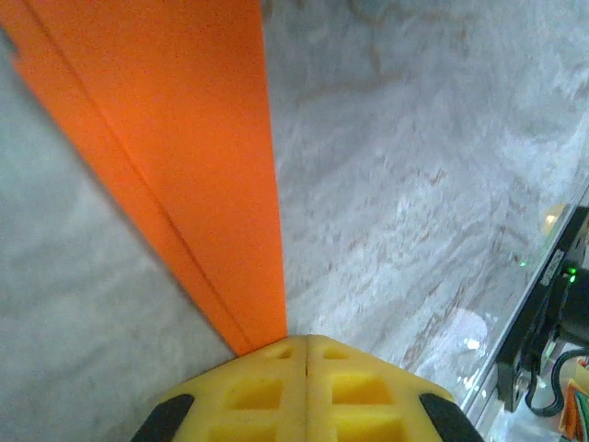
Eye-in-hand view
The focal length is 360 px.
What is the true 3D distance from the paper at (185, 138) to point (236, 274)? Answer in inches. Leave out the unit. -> 1.1
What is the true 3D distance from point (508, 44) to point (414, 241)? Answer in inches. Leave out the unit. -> 3.8
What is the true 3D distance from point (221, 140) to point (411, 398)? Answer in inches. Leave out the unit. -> 2.2
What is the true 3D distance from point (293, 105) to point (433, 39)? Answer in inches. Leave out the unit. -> 2.4
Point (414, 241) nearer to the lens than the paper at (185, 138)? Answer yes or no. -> no
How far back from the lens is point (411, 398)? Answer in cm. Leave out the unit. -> 6.1
